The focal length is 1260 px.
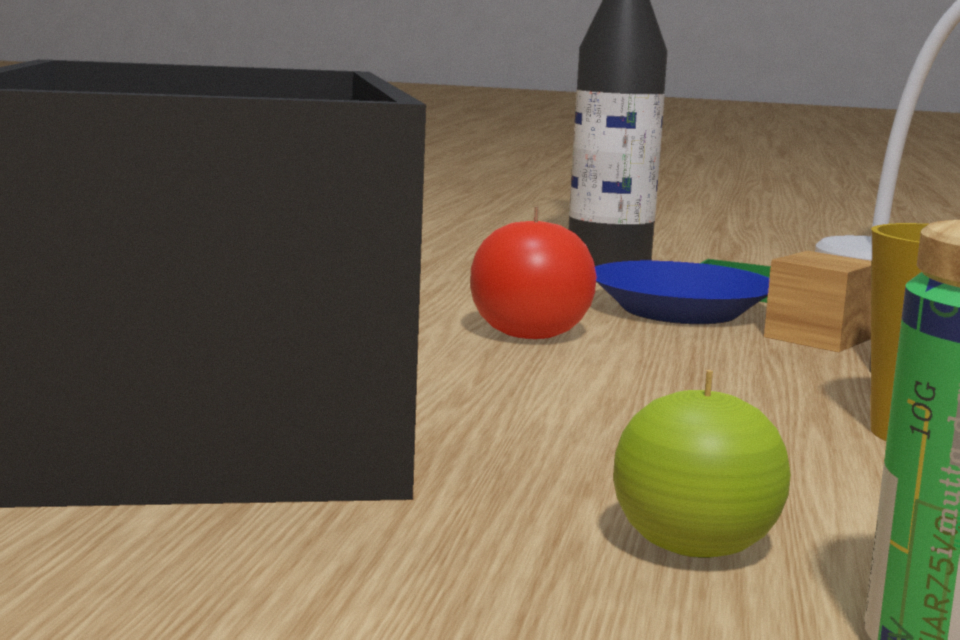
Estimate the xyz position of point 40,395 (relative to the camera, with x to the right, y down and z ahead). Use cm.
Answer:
(-17.8, 3.1, 51.3)

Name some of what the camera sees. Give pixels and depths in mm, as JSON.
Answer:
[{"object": "plate", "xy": [682, 285], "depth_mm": 988}]

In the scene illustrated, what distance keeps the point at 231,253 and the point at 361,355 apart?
6.9cm

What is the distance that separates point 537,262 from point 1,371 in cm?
37.4

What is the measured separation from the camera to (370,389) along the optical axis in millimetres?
534

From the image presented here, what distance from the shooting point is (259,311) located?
0.519m

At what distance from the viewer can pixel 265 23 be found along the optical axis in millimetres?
4209

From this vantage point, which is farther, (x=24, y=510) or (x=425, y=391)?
(x=425, y=391)

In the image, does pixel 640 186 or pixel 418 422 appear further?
pixel 640 186

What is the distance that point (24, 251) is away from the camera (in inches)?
19.62

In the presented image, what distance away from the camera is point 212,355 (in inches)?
20.48

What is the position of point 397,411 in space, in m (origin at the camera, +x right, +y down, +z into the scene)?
(-0.035, 0.039, 0.539)

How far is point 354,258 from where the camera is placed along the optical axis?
52.0 centimetres

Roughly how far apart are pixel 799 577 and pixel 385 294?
0.200m

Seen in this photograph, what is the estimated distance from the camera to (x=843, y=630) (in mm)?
446

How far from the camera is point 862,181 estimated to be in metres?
1.857

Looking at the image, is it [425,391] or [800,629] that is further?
[425,391]

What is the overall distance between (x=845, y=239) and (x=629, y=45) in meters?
0.306
